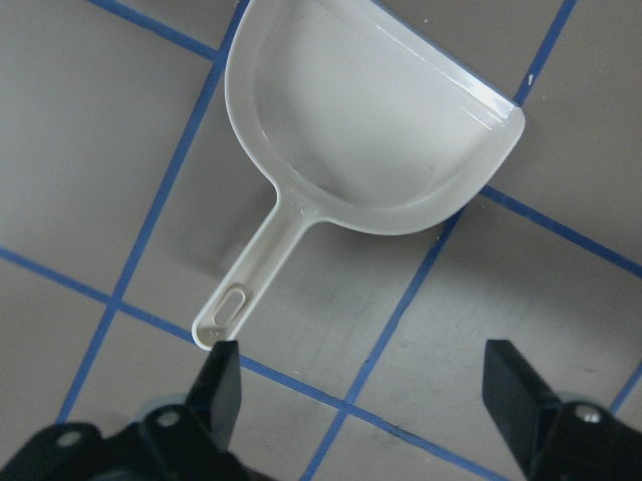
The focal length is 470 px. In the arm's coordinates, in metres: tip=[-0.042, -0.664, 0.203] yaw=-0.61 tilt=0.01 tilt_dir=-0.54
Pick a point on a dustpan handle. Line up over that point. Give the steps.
Dustpan handle: at (246, 281)
Going straight down, the gripper lands at: (347, 236)
Gap right in the image ≈ -0.075 m
Gap up in the image ≈ -0.031 m
Image right, in the arm's axes = (cos(yaw), sin(yaw)) = (cos(-0.61), sin(-0.61)) = (0.820, -0.573)
Image up, in the arm's axes = (-sin(yaw), cos(yaw)) = (0.573, 0.820)
Move = gap right * image right + gap up * image up = -0.075 * (0.820, -0.573) + (-0.031) * (0.573, 0.820) = (-0.079, 0.018) m
Goal = tip + move = (-0.042, -0.664) + (-0.079, 0.018) = (-0.121, -0.646) m
Distance to move = sqrt((-0.079)^2 + 0.018^2) = 0.081 m
Lined up already (within 0.02 m)? 0.081 >= 0.02, so no
